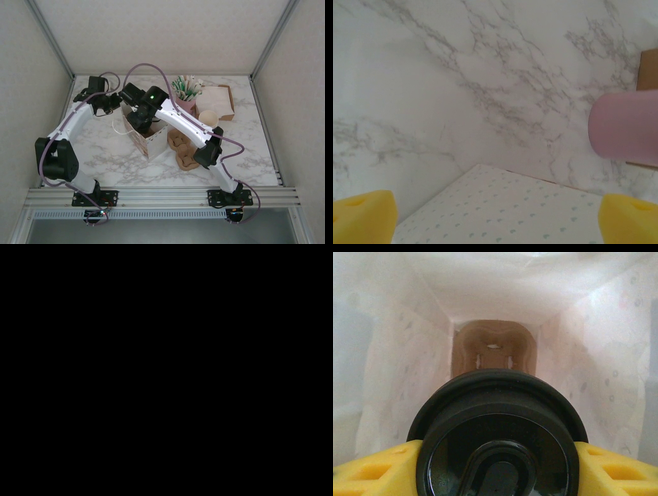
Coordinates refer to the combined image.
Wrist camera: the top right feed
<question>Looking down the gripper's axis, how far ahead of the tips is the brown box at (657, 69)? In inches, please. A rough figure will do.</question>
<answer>13 inches or so.</answer>
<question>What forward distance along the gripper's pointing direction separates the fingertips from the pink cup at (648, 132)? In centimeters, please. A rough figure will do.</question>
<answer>Around 20 centimeters to go.</answer>
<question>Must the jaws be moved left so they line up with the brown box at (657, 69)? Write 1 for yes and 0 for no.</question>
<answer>0</answer>
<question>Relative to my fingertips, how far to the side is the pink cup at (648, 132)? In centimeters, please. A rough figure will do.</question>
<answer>Around 18 centimeters right.</answer>
